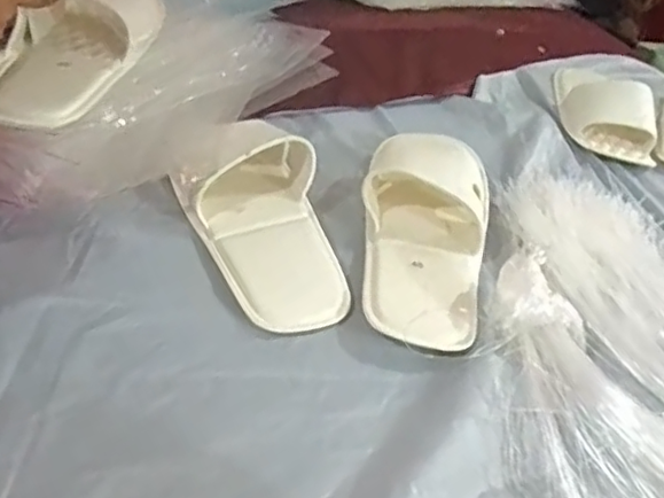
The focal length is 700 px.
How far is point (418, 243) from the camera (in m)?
0.574
